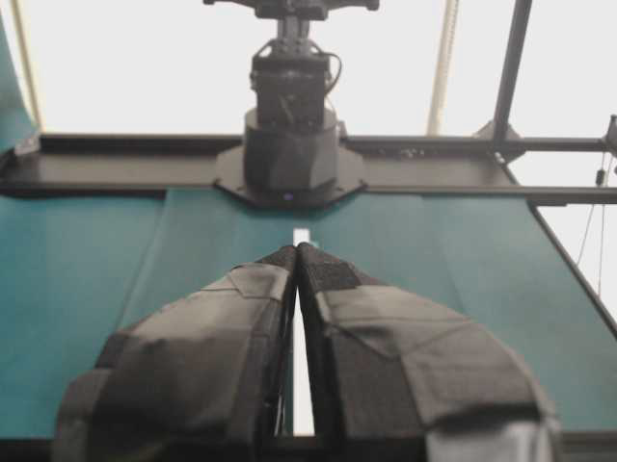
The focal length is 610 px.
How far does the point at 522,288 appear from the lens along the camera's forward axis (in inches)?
21.65

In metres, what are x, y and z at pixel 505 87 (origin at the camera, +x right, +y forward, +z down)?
(0.280, 0.822, -0.189)

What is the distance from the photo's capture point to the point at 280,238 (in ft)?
2.05

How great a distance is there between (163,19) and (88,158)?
27.5 cm

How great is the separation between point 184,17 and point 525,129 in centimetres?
58.0

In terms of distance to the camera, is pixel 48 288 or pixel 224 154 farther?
pixel 224 154

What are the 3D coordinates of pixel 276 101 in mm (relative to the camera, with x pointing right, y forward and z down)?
(-23, 663, -136)

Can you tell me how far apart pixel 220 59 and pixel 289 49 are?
367 mm

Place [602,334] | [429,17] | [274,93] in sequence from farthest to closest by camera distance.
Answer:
[429,17] > [274,93] > [602,334]

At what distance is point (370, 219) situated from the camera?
660mm

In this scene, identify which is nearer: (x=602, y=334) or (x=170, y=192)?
(x=602, y=334)

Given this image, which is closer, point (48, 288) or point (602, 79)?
point (48, 288)

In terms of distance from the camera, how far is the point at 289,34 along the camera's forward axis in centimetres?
63.7

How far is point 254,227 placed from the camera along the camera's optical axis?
0.64 meters

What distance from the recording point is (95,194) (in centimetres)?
71.8

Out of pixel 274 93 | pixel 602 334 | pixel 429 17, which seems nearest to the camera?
pixel 602 334

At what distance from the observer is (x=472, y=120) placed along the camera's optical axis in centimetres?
102.6

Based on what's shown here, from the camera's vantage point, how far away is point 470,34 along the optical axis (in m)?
0.95

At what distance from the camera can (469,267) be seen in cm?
58.1

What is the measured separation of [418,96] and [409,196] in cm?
36.5

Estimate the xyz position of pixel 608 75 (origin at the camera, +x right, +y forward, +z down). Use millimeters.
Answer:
(494, 967, -241)

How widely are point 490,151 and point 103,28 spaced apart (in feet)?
2.02

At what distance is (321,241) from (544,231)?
234mm
